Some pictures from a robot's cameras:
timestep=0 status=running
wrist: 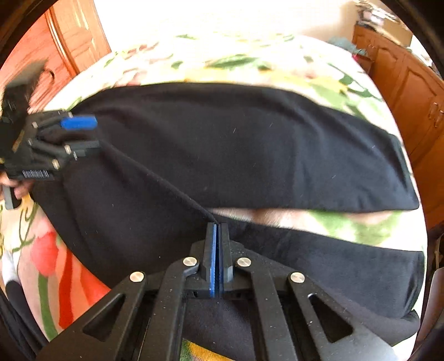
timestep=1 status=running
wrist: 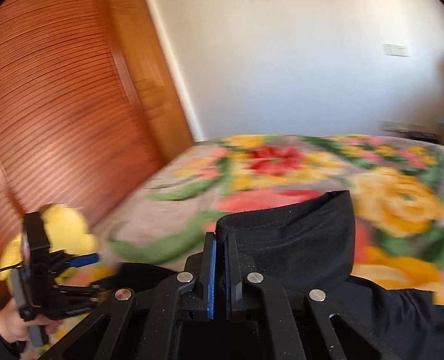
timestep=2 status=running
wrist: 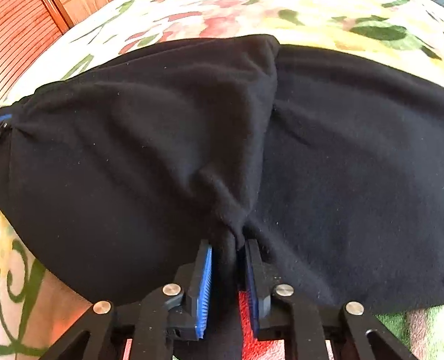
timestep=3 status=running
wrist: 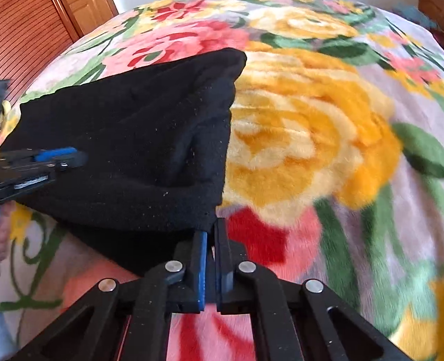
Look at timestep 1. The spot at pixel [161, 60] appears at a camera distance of 153.3 cm.
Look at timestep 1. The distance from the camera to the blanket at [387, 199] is 39.6 cm.
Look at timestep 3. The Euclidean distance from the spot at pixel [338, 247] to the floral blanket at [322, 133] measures 12.2 cm.
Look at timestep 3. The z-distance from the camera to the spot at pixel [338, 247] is 16.1 cm.
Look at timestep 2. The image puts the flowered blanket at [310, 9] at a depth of 30.2 cm.
